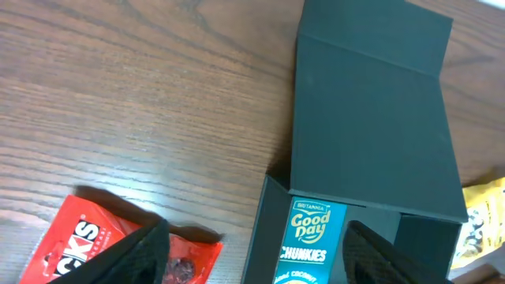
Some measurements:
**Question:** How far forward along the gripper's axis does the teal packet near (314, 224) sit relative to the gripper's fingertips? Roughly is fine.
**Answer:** Something like 0.13 m.

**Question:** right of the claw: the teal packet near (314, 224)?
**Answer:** Yes

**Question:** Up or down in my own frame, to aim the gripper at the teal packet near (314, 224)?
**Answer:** Move down.

